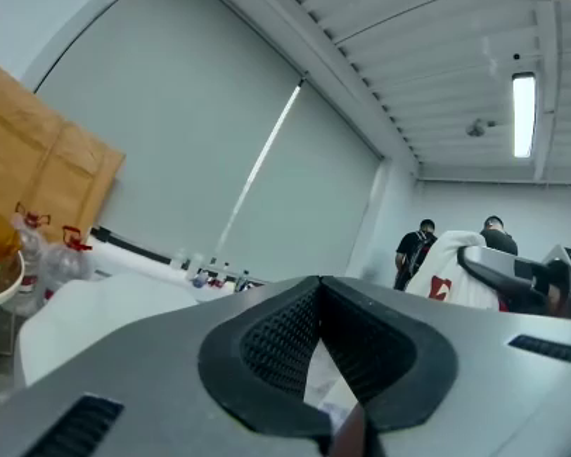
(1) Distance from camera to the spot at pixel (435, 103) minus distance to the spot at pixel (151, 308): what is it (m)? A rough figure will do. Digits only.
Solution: 0.9
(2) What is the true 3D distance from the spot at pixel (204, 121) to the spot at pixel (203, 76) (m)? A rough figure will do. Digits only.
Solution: 0.4
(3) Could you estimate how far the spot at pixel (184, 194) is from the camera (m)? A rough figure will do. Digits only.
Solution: 1.7
